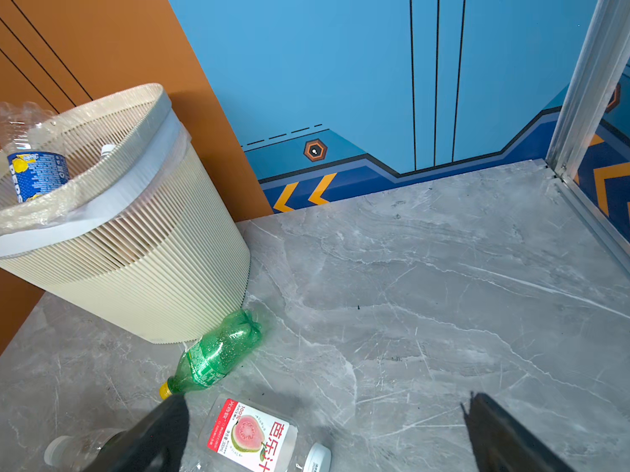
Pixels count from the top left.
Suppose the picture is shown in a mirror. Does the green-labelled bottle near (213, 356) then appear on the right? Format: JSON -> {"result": "yes"}
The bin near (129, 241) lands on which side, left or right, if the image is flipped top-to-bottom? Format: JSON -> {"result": "left"}
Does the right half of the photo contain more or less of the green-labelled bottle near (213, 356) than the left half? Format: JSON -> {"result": "less"}
